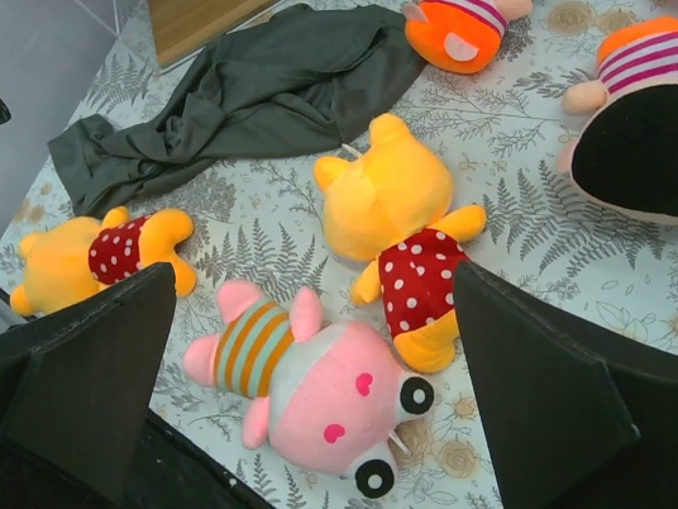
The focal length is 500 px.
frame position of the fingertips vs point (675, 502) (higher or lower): higher
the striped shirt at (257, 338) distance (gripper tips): 28.4 centimetres
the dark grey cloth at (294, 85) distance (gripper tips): 42.6 centimetres
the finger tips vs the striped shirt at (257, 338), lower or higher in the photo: higher
